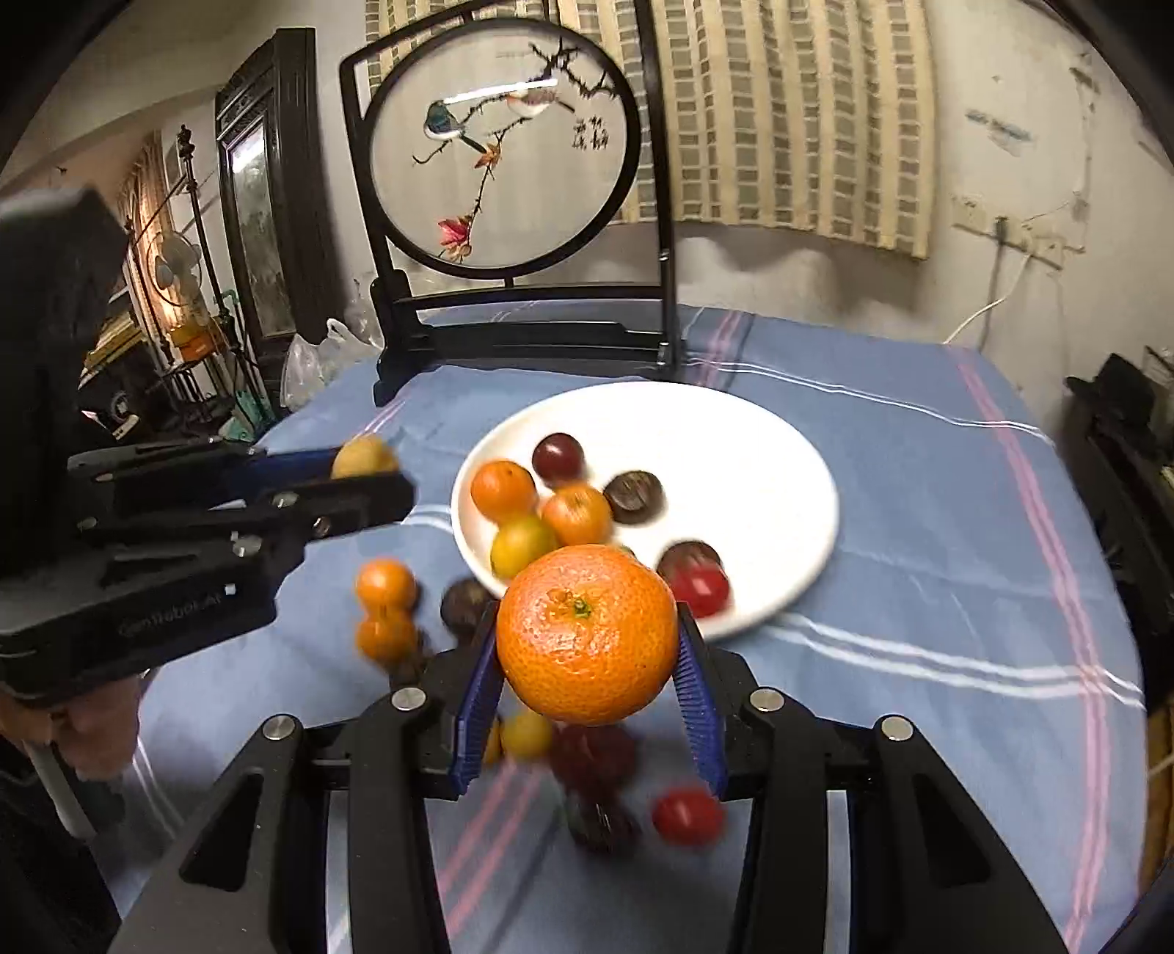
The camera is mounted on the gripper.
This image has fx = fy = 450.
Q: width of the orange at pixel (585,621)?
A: I'd say 1.6 in.
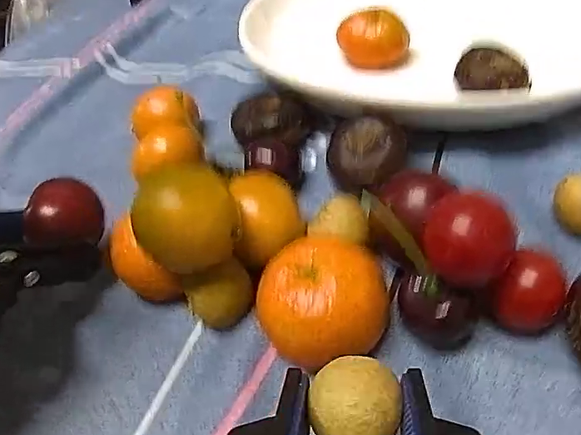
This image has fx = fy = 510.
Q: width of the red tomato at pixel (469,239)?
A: I'd say 1.1 in.
